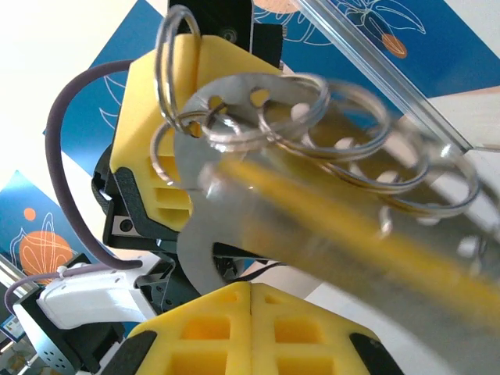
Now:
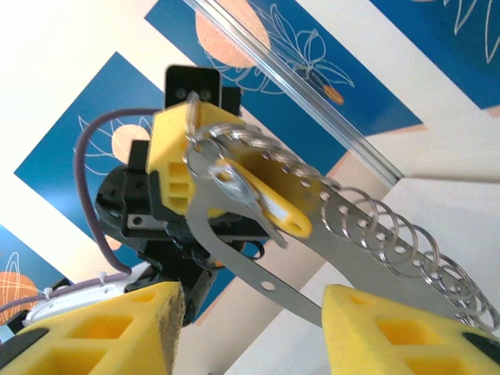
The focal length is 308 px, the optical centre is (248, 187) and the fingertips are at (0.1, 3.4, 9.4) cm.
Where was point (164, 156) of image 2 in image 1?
[137, 146]
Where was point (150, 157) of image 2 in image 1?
[114, 146]
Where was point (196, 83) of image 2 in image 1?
[215, 19]
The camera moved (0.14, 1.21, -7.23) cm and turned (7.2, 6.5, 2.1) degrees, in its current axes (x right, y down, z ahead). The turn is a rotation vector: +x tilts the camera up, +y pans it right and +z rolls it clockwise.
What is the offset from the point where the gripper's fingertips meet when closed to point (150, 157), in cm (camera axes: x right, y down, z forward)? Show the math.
Match in image 1: (114, 146)
Lens distortion: small
With the camera's turn undone = (114, 146) rotated by (-7.2, -6.5, -2.1) degrees = (71, 190)
Parallax in x = 71 - 150 = -79 px
Pixels from centre = 71 - 248 = -177 px
Depth = (focal length · move right - pixels from centre · move ahead) / parallax = (308 · 0.14 - (-177) · (-7.23)) / (-79) = (43.12 - 1279.71) / (-79) = -1236.59 / (-79) = 15.7 cm
Right of the camera = (x - centre x) · depth / focal length = (150 - 248) · 15.7 / 308 = -5.0 cm
Down from the camera = (y - centre y) · depth / focal length = (157 - 187) · 15.7 / 308 = -1.5 cm
From the fingertips = (right, down, depth) - fingertips = (-5.0, -1.5, 15.7) - (0.1, 3.4, 9.4) = (-5.1, -4.9, 6.3) cm
Between the fingers? no
